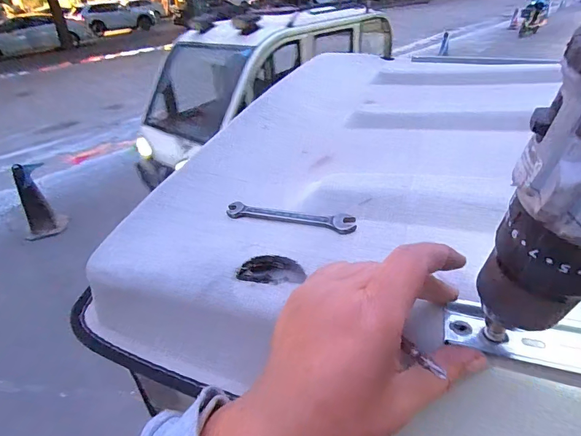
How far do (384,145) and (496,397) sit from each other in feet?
1.065

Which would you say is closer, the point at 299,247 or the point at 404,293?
the point at 404,293

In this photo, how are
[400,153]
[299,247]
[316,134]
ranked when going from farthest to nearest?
[316,134], [400,153], [299,247]

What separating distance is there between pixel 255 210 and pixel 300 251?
0.073 m

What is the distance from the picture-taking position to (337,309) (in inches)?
7.20

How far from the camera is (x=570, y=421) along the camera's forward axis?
20.1cm

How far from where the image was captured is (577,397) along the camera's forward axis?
19.9cm

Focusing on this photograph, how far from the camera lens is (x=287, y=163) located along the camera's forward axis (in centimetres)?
44.5

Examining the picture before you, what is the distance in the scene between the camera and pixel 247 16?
254.7 cm

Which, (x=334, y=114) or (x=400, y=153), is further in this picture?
(x=334, y=114)

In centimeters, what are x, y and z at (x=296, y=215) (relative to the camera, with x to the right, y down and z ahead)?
(0.6, -0.3, 32.8)

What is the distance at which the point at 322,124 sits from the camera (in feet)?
1.720

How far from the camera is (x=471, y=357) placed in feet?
0.648

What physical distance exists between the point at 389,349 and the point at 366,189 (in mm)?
183

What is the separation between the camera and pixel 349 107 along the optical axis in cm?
57.0

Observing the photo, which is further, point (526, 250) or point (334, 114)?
point (334, 114)

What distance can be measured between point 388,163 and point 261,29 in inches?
96.57

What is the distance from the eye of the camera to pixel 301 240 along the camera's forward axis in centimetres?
30.3

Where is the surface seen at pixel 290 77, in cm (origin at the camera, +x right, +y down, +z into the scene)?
(0.0, -25.8, 67.2)

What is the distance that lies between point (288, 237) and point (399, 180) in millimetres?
119

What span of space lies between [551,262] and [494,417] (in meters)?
0.115

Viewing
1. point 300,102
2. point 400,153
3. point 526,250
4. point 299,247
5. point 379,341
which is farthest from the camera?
point 300,102

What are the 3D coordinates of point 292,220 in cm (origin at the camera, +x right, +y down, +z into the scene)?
(0.2, 0.2, 32.4)
